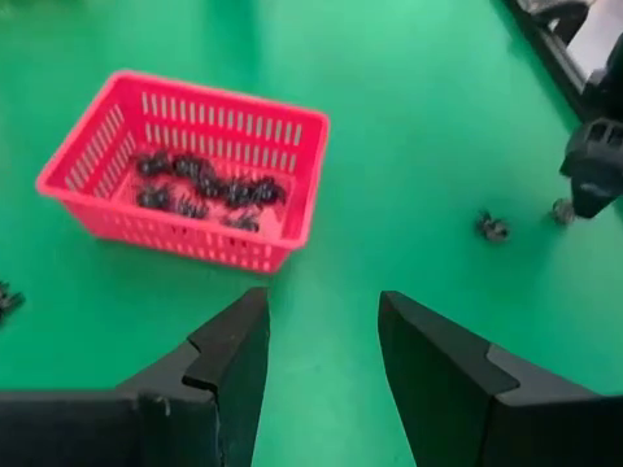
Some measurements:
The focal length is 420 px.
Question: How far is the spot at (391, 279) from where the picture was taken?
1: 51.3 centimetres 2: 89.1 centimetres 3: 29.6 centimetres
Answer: 3

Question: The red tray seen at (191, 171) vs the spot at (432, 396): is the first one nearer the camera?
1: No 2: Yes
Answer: 1

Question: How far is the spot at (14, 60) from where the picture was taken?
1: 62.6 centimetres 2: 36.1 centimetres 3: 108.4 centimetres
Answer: 2

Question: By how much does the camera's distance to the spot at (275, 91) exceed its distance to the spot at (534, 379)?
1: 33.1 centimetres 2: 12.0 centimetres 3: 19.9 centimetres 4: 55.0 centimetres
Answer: 1

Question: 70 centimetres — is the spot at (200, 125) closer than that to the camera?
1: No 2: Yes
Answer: 2

